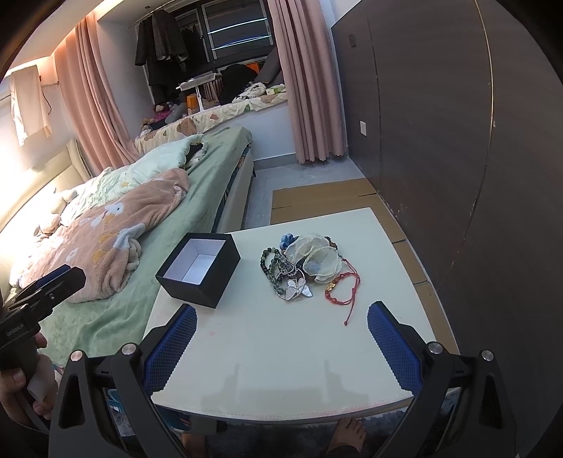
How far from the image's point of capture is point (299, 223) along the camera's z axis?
45.4cm

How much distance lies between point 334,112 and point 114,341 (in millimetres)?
1839

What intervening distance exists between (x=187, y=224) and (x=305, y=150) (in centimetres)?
136.3

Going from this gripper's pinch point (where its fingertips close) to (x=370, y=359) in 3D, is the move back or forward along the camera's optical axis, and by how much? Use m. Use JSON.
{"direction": "forward", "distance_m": 0.093}

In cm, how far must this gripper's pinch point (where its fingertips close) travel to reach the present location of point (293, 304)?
19.3

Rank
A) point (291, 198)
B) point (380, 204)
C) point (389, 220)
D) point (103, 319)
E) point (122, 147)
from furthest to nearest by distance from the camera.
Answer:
1. point (122, 147)
2. point (291, 198)
3. point (380, 204)
4. point (389, 220)
5. point (103, 319)

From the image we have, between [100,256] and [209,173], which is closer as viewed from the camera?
[100,256]

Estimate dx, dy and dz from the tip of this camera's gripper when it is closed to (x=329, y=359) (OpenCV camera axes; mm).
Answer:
(58, 110, 107)

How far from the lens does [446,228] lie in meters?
0.603

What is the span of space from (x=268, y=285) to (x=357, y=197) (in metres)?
1.118

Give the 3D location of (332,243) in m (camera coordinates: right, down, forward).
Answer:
(0.089, 0.003, 0.370)

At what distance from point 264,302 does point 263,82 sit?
1969 mm

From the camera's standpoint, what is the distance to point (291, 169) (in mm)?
1787

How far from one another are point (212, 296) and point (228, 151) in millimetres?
967

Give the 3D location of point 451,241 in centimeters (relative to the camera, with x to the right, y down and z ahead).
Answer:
(58.8, 0.0, 57.6)

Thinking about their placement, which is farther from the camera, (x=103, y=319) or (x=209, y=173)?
(x=209, y=173)

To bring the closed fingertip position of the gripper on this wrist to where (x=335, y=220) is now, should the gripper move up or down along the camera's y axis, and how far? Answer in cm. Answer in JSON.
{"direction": "up", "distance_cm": 8.1}

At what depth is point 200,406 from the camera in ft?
0.677

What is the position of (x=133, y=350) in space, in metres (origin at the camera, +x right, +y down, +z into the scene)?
(-0.057, 0.042, 0.061)

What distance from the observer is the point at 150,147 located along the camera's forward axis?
1.669 meters

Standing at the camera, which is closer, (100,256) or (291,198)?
(100,256)

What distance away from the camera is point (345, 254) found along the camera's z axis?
36.2 centimetres

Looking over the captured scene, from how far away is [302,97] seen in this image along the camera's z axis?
135.6 cm

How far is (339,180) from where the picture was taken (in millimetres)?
1494

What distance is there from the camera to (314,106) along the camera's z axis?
1.400 metres

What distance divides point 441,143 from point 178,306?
865 millimetres

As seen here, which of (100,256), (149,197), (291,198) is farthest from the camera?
(291,198)
